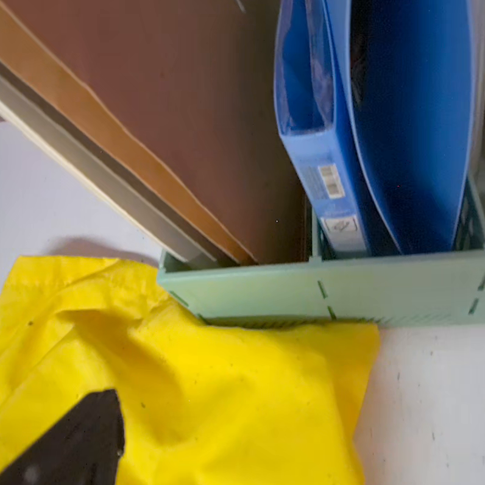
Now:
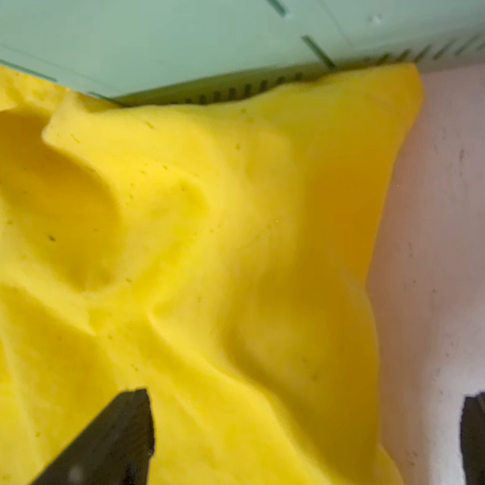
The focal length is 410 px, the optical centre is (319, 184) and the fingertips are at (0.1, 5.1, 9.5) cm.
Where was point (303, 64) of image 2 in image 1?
[320, 316]
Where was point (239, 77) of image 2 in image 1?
[283, 317]
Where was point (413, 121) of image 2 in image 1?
[376, 355]
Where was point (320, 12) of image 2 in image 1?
[340, 300]
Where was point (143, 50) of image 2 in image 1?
[249, 301]
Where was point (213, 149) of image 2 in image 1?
[280, 357]
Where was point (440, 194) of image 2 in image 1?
[387, 399]
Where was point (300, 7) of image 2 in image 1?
[333, 297]
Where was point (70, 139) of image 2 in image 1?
[164, 338]
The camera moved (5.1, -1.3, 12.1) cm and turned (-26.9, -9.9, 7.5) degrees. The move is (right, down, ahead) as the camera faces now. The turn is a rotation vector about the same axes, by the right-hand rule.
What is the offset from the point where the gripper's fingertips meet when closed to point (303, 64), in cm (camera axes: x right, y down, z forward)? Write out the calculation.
In image 1: (320, 316)
Lens distortion: small
Without the rotation = (320, 316) rotated by (26.9, 9.9, -7.5) degrees = (396, 113)
Shift in x = 396 - 303 = 93 px
Pixels from centre = 396 - 319 = 77 px
Depth = (focal length × move right - pixels from centre × move ahead) / shift = (410 × 5.1 - 77 × 12.1) / 93 = (2091 - 931.7) / 93 = 1159.3 / 93 = 12.5 cm
Right of the camera ≈ -0.5 cm
Down from the camera ≈ -3.4 cm
Offset = (right, down, depth) - fingertips = (-0.5, -3.4, 12.5) - (0.1, 5.1, 9.5) = (-0.6, -8.5, 3.0) cm
Between the fingers? no
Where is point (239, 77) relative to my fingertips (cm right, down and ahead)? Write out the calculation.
In image 1: (283, 317)
Lens distortion: small
Without the rotation = (283, 317) rotated by (26.9, 9.9, -7.5) degrees = (360, 118)
Shift in x = 360 - 239 = 121 px
Pixels from centre = 360 - 319 = 41 px
Depth = (focal length × move right - pixels from centre × move ahead) / shift = (410 × 5.1 - 41 × 12.1) / 121 = (2091 - 496.1) / 121 = 1594.9 / 121 = 13.2 cm
Right of the camera ≈ -2.6 cm
Down from the camera ≈ -3.2 cm
Offset = (right, down, depth) - fingertips = (-2.6, -3.2, 13.2) - (0.1, 5.1, 9.5) = (-2.7, -8.3, 3.7) cm
Between the fingers? no
